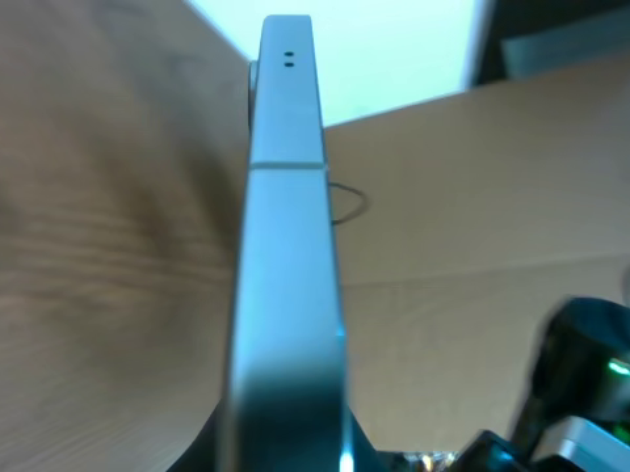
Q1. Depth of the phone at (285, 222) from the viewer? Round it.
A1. 8 centimeters

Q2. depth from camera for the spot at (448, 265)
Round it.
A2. 101 centimeters

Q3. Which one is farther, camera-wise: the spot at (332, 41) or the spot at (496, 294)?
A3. The spot at (496, 294)

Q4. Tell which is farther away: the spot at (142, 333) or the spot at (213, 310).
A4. The spot at (213, 310)

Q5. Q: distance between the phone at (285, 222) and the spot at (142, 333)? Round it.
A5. 31 centimeters

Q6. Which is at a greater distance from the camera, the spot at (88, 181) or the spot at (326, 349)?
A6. The spot at (88, 181)

